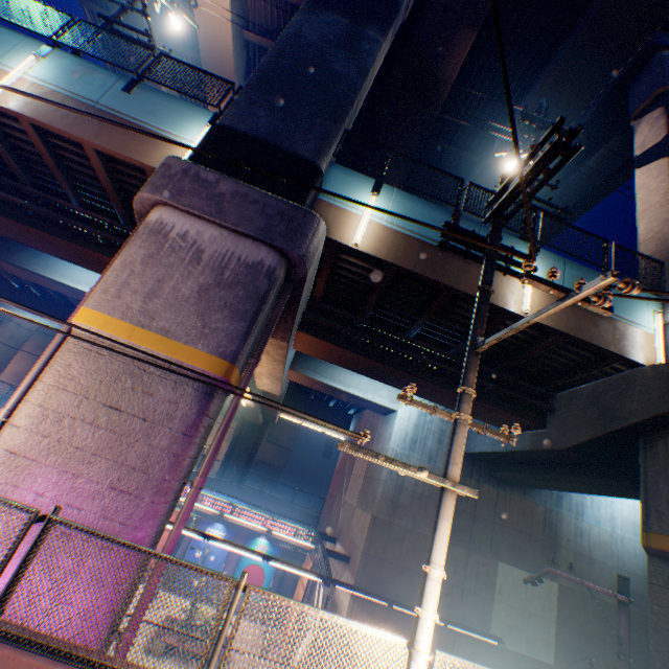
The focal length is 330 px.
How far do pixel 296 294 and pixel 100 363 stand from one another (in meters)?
4.46

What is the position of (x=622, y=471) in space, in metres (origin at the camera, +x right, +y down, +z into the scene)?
(8.84, 4.22, 10.27)

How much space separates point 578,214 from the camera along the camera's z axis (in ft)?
71.3

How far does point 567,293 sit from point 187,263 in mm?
6784

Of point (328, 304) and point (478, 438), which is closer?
point (328, 304)

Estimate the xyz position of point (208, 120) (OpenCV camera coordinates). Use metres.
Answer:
(-3.61, -6.13, 9.59)

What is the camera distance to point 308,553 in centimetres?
2019

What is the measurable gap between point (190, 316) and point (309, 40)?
9.95 meters

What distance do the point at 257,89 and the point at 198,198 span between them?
4.27m

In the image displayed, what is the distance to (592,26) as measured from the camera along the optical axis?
1441 centimetres

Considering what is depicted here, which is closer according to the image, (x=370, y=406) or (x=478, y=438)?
(x=478, y=438)

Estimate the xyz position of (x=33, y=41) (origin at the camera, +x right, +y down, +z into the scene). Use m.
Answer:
(-8.49, -8.29, 9.45)

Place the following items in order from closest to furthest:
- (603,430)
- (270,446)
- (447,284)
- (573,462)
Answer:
(447,284), (603,430), (573,462), (270,446)

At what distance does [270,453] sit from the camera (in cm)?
4534

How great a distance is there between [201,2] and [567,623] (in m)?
34.7

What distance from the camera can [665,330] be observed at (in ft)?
31.8

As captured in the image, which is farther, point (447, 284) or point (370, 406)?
point (370, 406)

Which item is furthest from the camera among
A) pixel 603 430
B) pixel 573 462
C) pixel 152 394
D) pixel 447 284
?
pixel 573 462

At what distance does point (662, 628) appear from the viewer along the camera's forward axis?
24.2 feet

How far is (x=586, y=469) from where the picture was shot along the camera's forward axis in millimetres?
11430

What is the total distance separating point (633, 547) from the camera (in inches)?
651

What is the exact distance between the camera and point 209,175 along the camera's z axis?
26.2 feet

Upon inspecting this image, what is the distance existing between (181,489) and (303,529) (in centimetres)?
1452
